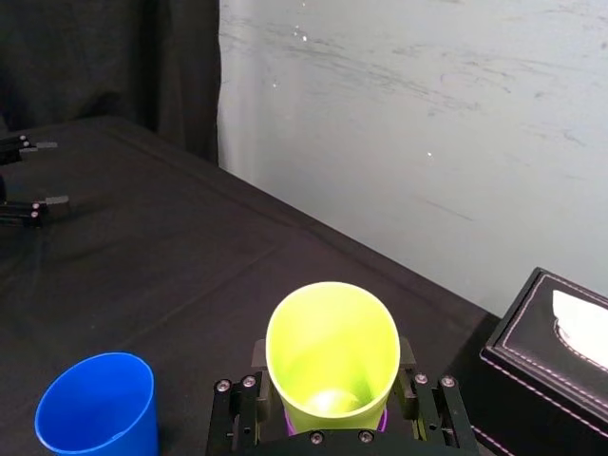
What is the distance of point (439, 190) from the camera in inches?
26.50

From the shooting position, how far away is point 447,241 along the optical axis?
70.4 centimetres

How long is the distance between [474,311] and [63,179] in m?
0.617

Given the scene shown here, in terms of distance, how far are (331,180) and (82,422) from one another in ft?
2.216

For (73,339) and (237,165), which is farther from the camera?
(237,165)

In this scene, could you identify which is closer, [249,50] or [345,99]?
[345,99]

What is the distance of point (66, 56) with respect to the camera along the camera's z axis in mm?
707

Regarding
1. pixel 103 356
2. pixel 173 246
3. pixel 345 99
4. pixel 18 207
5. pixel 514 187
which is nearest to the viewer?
pixel 103 356

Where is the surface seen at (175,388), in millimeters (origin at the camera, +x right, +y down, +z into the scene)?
(-113, 132, 318)

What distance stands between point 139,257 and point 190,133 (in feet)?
1.728

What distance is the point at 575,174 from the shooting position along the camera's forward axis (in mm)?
522

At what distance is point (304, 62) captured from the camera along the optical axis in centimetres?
76.5

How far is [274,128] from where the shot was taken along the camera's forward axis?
0.902 metres

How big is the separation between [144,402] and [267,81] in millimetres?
754

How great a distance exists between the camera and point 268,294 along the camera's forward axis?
415mm

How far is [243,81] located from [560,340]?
0.855 meters

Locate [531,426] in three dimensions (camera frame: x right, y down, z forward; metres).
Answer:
(0.155, 0.133, 0.257)

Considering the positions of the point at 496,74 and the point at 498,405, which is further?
the point at 496,74

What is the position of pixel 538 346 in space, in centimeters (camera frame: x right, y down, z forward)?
(16.2, 7.9, 26.1)

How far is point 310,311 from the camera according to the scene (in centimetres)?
17.3

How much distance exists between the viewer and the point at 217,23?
2.470 feet

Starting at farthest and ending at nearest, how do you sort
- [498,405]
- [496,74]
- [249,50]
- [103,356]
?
[249,50]
[496,74]
[498,405]
[103,356]

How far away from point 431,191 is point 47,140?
71.6 centimetres
